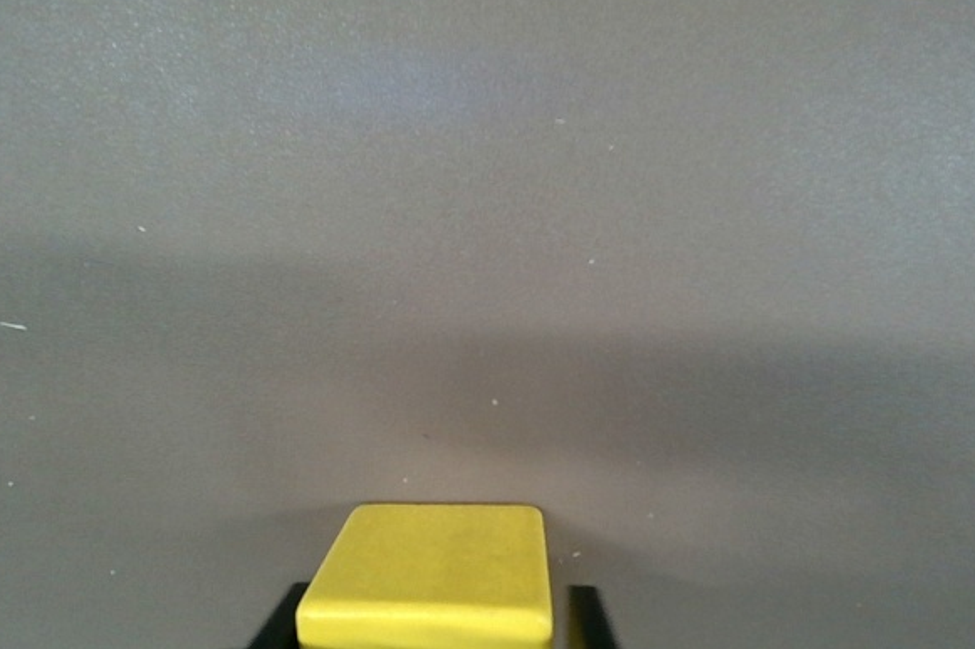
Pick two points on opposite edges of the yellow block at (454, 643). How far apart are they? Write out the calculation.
Actual size ≈ 4.7 cm
Edges: (301, 643), (549, 643)
Size in pixels = 549 − 301 = 248 px
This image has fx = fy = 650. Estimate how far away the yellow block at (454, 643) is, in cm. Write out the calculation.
Distance = focal length × actual size ÷ size in pixels = 650 × 4.7 ÷ 248 = 12.3 cm
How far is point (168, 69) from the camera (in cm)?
14.6
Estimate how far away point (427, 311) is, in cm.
15.7
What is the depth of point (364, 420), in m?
0.164
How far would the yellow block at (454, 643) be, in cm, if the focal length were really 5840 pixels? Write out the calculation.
Distance = focal length × actual size ÷ size in pixels = 5840 × 4.7 ÷ 248 = 110.7 cm
